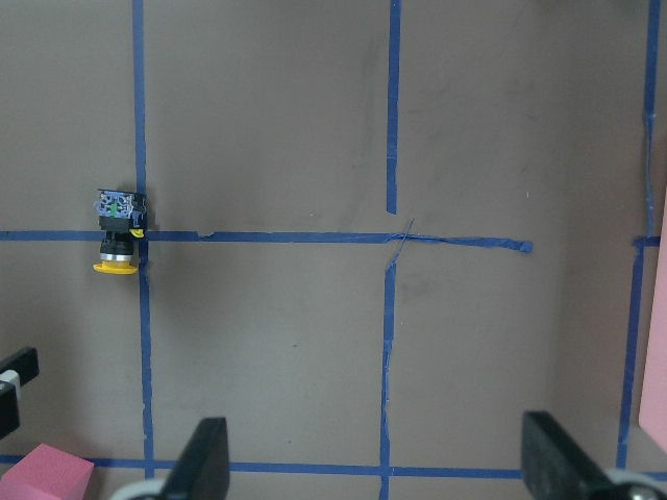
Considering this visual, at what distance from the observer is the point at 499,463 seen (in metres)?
0.49

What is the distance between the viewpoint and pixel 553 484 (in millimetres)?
124

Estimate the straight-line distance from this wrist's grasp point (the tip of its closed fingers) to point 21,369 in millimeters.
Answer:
281

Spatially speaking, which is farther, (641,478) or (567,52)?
(641,478)

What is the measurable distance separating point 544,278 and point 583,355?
8.6cm

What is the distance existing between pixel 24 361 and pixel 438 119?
38.8 cm

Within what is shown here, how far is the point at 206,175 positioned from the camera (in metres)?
0.47

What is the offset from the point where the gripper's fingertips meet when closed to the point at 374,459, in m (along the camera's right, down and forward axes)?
(0.028, 0.155, 0.332)

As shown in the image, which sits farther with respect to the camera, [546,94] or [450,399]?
[450,399]

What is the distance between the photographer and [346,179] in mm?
460

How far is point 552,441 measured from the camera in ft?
0.41

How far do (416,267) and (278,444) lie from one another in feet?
0.75

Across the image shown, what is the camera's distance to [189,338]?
48.5 centimetres

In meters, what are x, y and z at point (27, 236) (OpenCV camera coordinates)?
(-0.305, -0.015, 0.479)

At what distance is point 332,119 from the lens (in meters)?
0.45

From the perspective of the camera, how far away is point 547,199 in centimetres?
45.5

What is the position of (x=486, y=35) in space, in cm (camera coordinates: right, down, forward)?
(13.8, -19.7, 44.0)

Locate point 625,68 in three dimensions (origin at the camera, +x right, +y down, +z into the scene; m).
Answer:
(0.265, -0.167, 0.438)

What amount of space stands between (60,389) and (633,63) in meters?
0.64

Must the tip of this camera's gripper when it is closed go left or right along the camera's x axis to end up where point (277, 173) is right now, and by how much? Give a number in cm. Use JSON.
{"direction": "left", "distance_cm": 6.7}

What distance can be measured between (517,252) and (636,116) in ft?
0.54

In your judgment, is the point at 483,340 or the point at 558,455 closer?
the point at 558,455

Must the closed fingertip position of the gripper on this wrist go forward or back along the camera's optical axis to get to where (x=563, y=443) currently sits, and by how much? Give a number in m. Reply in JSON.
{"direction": "back", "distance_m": 0.037}

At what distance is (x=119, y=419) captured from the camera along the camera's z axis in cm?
49.7

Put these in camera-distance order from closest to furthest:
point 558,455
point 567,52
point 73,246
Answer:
point 558,455 → point 567,52 → point 73,246

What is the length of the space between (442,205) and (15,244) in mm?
423

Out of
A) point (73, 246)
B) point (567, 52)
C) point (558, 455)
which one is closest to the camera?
point (558, 455)
